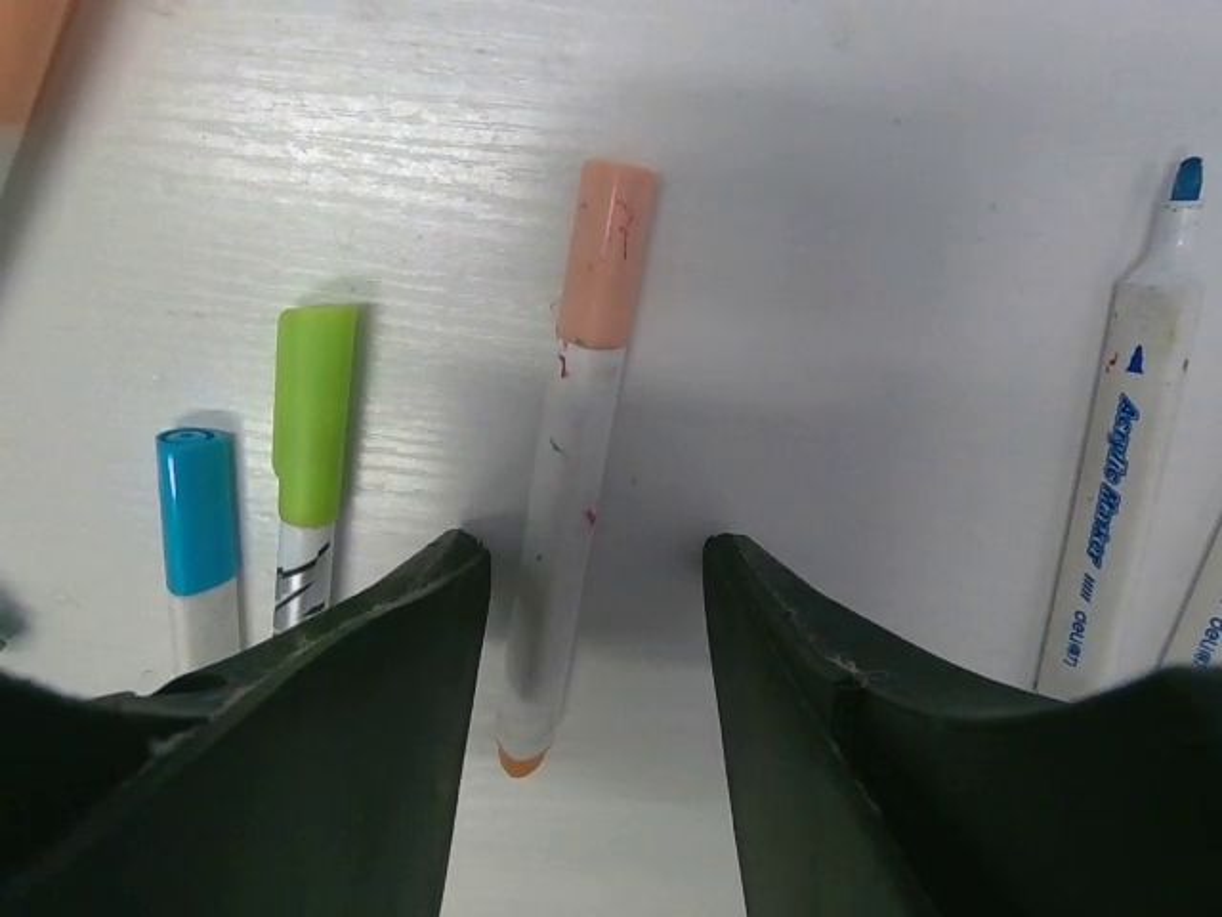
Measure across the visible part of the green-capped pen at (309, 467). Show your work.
Physical span ≈ 1.3 cm
Endpoints: (273, 464), (343, 470)
Apparent span = √((343 - 273)² + (470 - 464)²) = 70 px
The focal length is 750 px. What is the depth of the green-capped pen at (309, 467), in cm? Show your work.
Depth = focal length × physical span / apparent span = 750 × 1.3 / 70 = 13.9 cm
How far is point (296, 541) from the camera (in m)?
0.140
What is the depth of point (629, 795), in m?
0.170
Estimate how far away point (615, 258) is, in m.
0.124
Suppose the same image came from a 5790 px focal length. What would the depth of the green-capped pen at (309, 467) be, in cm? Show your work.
Depth = focal length × physical span / apparent span = 5790 × 1.3 / 70 = 107.5 cm
